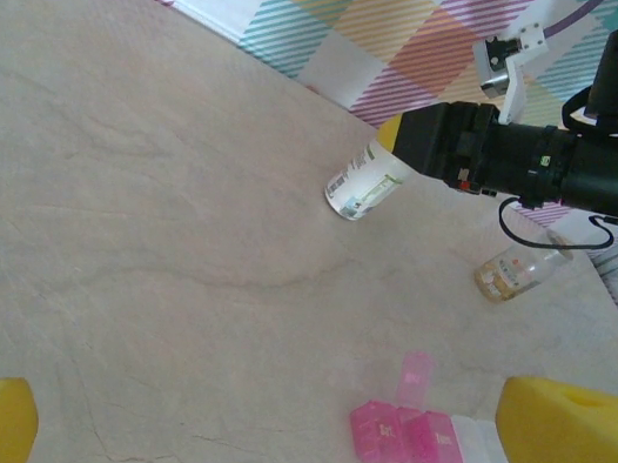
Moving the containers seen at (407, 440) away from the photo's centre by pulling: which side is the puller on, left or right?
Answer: Right.
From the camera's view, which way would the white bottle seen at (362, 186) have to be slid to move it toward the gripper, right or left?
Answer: Left.
